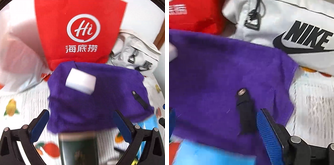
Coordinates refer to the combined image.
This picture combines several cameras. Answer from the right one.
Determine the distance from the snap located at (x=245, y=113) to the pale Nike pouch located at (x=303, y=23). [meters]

The distance is about 0.182 m.

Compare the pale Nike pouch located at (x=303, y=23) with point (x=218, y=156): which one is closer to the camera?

Going with point (x=218, y=156).

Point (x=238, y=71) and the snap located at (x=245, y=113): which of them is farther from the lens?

Point (x=238, y=71) is farther.

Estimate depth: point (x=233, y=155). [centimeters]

Around 14.4 cm.

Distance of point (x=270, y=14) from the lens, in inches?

Estimated at 9.6 in.

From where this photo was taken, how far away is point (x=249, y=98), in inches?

About 9.4 in from the camera.

